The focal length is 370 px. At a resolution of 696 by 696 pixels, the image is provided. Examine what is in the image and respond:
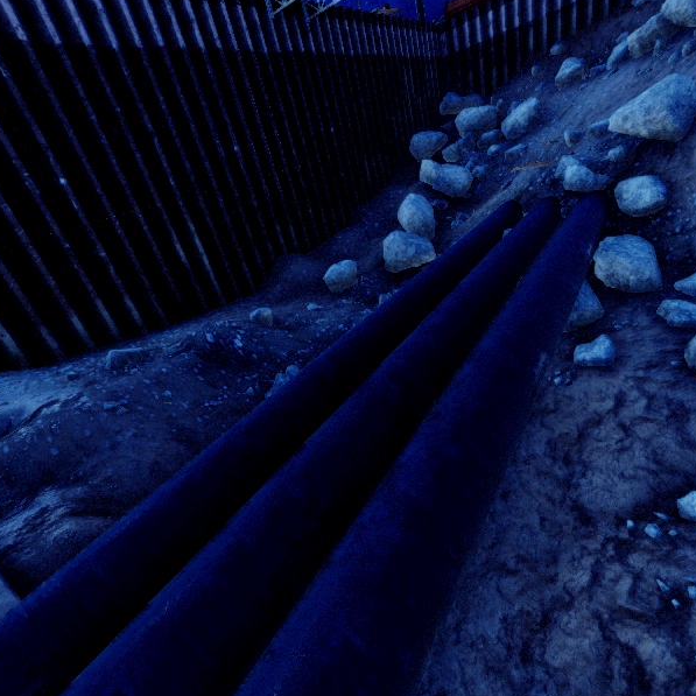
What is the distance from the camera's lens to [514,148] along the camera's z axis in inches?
485

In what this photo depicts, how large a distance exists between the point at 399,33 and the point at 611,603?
17.9 m

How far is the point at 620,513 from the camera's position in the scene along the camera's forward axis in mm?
3592

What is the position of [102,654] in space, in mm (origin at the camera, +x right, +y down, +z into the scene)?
(-1251, 1556, 1860)

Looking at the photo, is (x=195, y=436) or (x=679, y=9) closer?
(x=195, y=436)

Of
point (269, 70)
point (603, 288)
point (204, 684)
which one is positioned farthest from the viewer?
point (269, 70)

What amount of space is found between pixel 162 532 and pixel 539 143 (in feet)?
45.8

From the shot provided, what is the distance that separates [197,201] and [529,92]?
14.1m

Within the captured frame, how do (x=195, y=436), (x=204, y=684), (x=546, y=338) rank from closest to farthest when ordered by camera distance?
(x=204, y=684), (x=546, y=338), (x=195, y=436)

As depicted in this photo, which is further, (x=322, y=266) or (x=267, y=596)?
(x=322, y=266)

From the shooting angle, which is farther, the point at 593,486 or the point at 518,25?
the point at 518,25

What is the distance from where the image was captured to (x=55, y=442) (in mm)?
4258

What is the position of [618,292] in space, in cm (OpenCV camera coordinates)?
(435, -90, 613)

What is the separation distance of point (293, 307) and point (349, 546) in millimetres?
7007

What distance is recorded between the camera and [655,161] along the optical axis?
731 centimetres

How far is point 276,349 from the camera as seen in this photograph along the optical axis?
6634mm

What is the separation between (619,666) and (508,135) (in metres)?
15.2

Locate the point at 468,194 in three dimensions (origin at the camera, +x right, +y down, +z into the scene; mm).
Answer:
(3867, -4983, 12186)

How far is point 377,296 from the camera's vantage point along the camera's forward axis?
9.01 meters

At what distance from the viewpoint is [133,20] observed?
23.5 feet

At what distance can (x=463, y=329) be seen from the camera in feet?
13.7

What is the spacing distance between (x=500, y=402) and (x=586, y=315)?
354cm

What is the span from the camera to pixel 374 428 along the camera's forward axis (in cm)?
298
